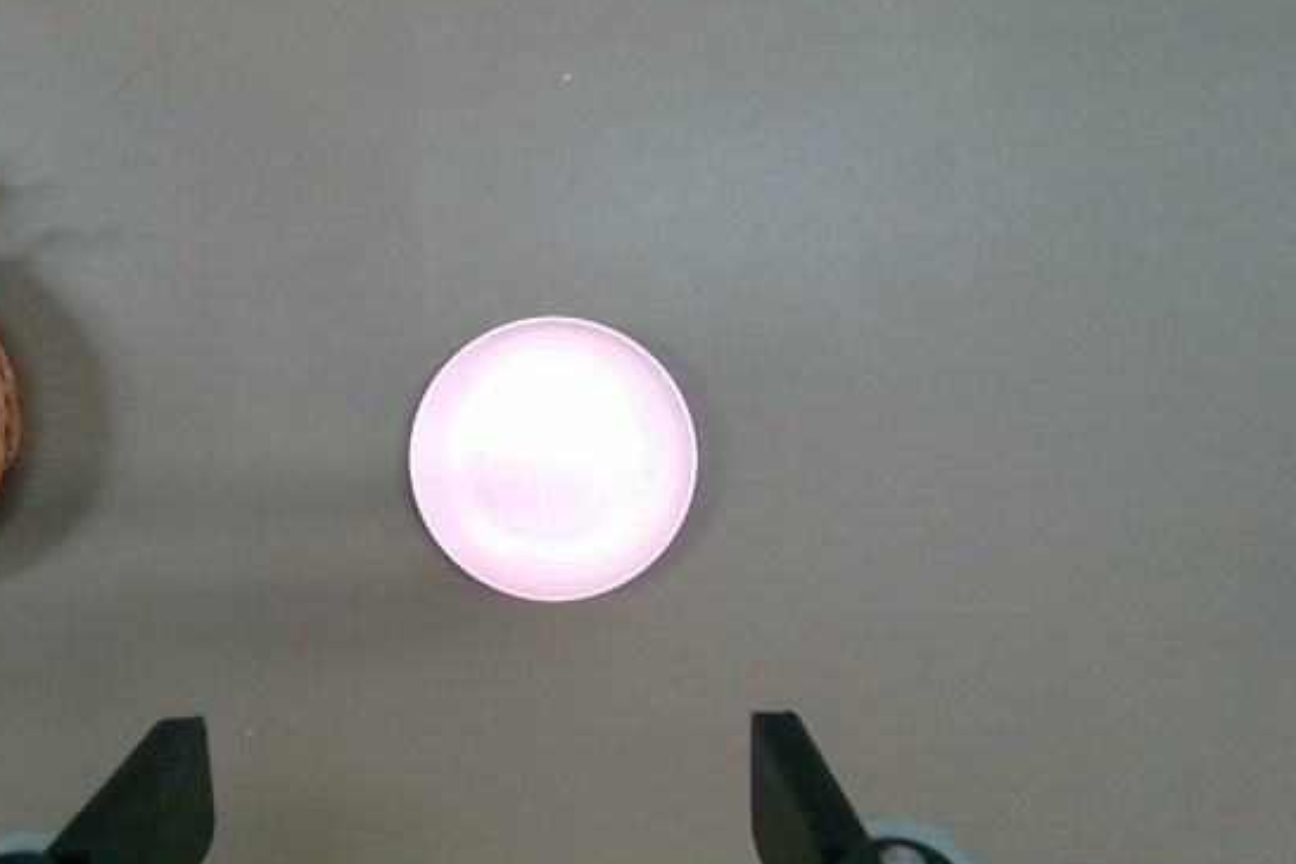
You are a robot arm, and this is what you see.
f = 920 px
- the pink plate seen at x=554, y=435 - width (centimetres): 19.7
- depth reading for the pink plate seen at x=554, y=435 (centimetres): 64.8
